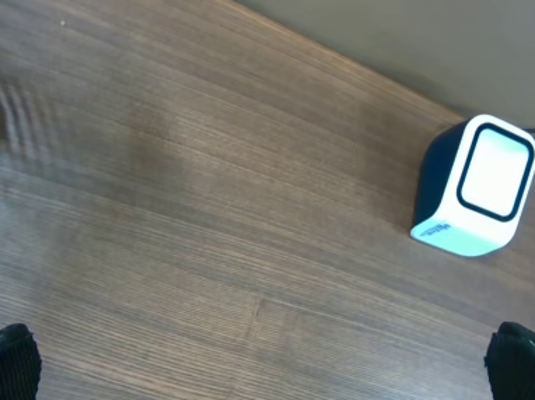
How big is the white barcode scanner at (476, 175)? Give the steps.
Actual size ≈ 14.0 cm
Edge pixels: (451, 252), (495, 118)
Apparent size = √((495 − 451)² + (252 − 118)²) = 141 px
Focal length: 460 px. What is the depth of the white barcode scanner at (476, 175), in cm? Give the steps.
Distance = focal length × actual size / apparent size = 460 × 14.0 / 141 = 45.7 cm
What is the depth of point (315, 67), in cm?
49.4
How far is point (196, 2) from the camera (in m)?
0.47
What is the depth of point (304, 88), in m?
0.48
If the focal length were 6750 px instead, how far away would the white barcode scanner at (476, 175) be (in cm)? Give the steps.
Distance = focal length × actual size / apparent size = 6750 × 14.0 / 141 = 670.2 cm
